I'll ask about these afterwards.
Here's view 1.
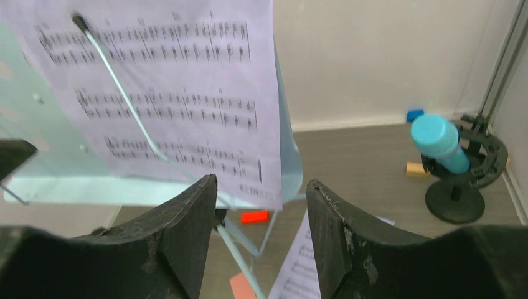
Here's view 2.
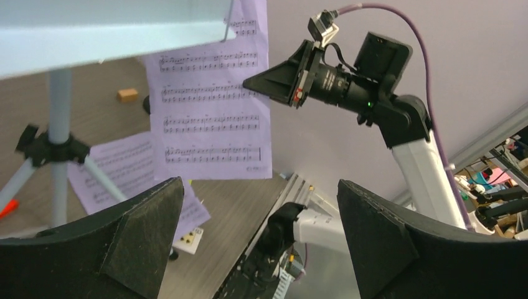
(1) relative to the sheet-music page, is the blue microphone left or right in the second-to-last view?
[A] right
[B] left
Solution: A
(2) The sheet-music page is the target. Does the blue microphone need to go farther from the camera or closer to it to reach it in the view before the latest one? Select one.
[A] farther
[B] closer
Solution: B
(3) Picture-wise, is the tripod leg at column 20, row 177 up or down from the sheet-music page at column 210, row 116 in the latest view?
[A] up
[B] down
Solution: B
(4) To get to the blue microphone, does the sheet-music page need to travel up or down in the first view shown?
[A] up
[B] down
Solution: B
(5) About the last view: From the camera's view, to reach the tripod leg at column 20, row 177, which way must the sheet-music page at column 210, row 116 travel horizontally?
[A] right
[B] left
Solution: B
